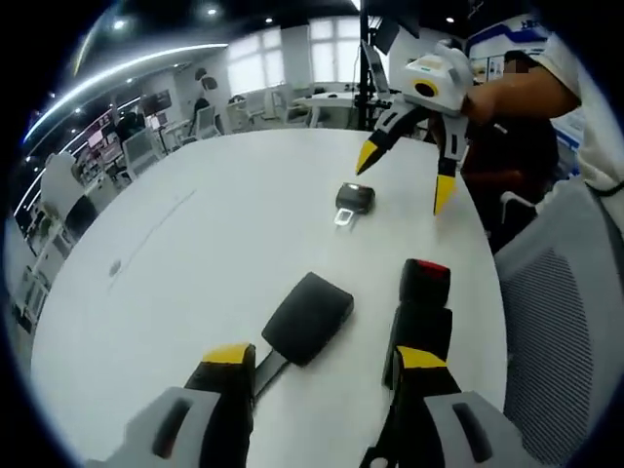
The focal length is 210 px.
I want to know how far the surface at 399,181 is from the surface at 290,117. Roughly 2316 mm.
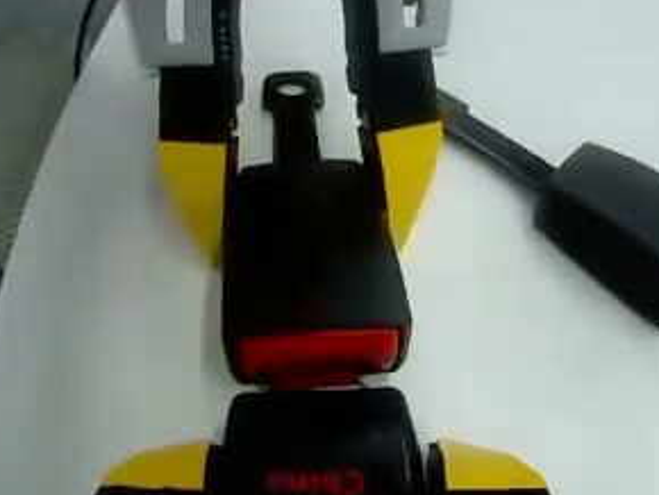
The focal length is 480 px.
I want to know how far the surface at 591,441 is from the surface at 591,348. Roughly 36 mm.
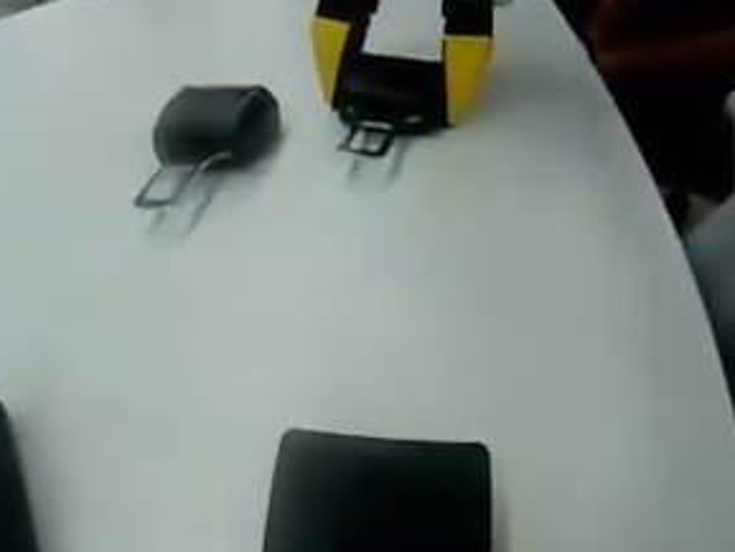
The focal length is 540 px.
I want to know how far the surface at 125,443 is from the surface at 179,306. Roughly 55 mm.
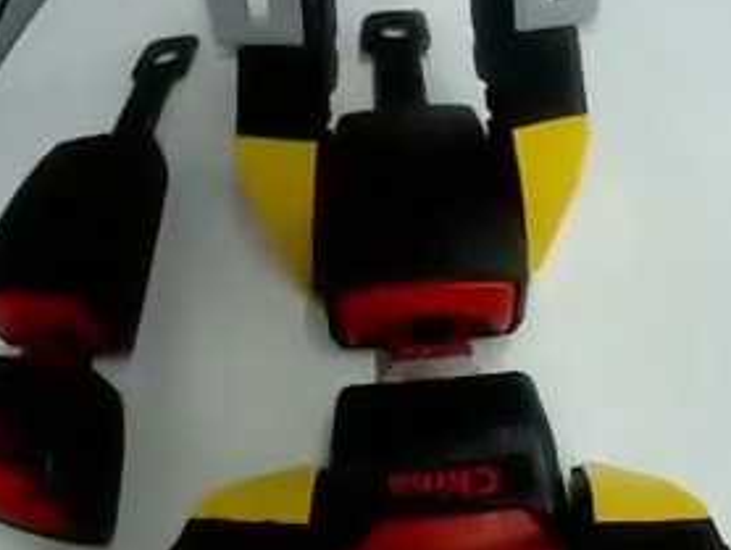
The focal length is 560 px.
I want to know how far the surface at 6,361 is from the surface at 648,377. Roughly 184 mm.
